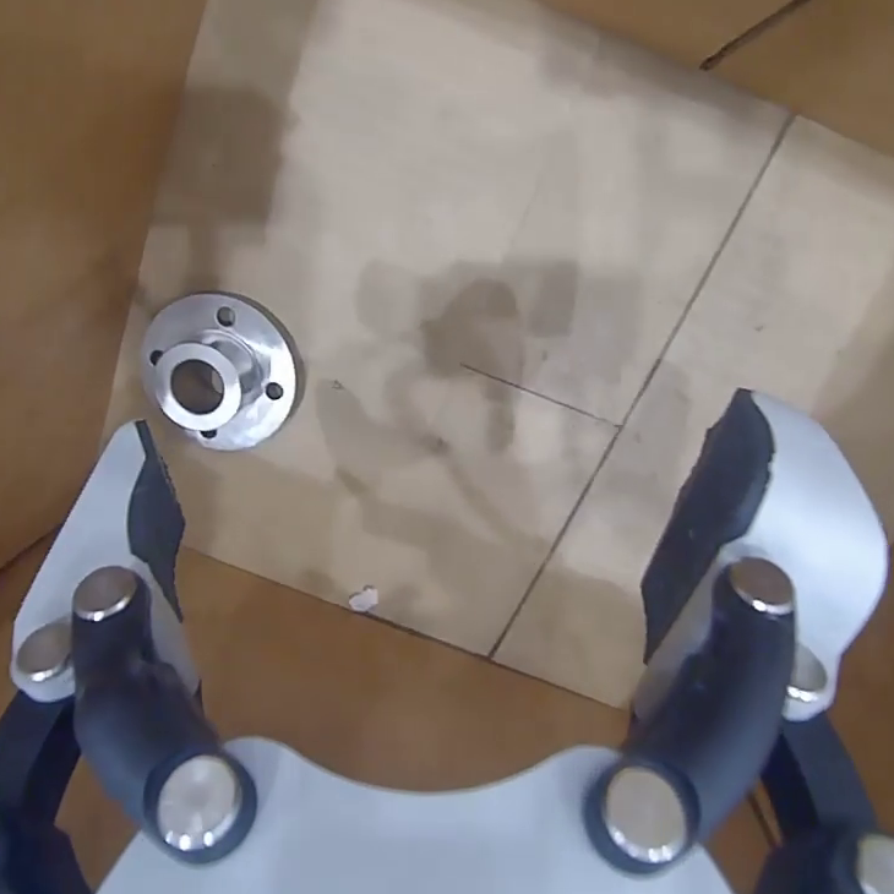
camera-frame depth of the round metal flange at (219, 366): 19.1 centimeters
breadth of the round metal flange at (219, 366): 5.6 centimeters
